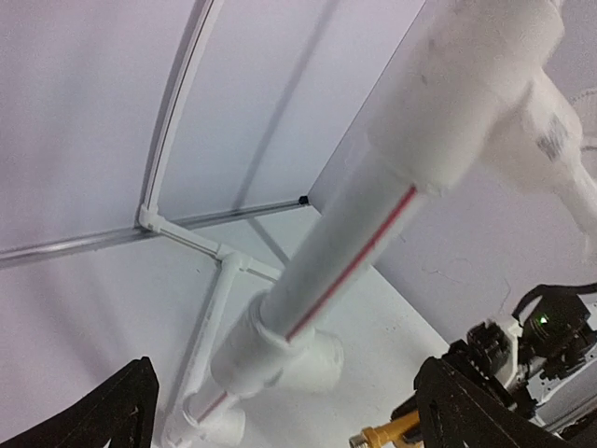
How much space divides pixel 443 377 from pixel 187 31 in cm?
47.5

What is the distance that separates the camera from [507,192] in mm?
630

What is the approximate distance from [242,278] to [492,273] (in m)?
0.598

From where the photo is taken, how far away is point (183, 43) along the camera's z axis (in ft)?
1.284

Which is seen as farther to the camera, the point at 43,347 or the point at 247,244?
the point at 247,244

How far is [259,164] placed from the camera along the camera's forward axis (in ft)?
2.378

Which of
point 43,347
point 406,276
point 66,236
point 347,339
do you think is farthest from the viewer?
point 406,276

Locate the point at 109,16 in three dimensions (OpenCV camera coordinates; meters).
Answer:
(-0.221, -0.246, 0.291)

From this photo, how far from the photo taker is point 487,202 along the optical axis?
26.22 inches

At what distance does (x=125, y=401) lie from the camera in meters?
0.069

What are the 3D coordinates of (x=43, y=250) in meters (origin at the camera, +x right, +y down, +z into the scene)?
(-0.408, 0.054, 0.414)

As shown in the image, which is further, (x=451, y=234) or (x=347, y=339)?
(x=451, y=234)

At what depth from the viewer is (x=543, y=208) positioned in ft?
1.893

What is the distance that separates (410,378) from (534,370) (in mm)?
373

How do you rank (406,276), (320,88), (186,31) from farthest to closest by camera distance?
(406,276)
(320,88)
(186,31)

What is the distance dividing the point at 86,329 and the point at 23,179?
233 mm

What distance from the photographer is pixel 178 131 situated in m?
0.502

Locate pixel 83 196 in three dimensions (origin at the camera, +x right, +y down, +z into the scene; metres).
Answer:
(-0.335, -0.035, 0.440)

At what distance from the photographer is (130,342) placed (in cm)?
39.0

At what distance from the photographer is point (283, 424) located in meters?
0.401

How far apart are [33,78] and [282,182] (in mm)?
646

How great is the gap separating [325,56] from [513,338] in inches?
23.98

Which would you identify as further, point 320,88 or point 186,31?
point 320,88
